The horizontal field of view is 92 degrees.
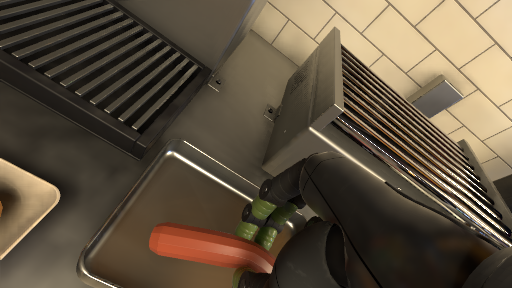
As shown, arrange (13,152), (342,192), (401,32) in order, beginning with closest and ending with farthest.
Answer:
(342,192)
(13,152)
(401,32)

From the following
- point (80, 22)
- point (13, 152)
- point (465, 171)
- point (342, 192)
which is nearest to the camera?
point (342, 192)

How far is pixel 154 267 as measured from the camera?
0.217m

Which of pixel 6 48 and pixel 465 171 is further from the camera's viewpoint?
pixel 465 171

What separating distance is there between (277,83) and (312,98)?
214 mm

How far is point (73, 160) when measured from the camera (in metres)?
0.232

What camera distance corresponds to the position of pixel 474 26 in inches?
19.97

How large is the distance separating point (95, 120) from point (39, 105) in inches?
2.37

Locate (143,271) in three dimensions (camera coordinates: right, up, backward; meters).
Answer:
(-0.096, -0.109, -0.211)

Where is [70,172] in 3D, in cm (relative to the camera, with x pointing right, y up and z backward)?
(-16.9, -2.6, -22.5)

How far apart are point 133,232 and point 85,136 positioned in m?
0.111

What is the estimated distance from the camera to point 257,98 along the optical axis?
0.461 m

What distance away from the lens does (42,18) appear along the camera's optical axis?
10.49 inches

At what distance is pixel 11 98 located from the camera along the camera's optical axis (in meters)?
0.232

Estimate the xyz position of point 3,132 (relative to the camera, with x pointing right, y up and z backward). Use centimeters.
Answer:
(-21.9, 1.0, -21.4)

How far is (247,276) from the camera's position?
146mm

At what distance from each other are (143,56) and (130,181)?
19.5cm

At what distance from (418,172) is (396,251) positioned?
0.299 meters

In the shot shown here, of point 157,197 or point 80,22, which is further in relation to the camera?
point 80,22

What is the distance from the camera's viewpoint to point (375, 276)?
0.069 metres

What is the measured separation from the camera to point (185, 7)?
33.0 cm

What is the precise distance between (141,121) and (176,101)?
2.20 inches

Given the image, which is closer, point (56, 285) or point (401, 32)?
point (56, 285)
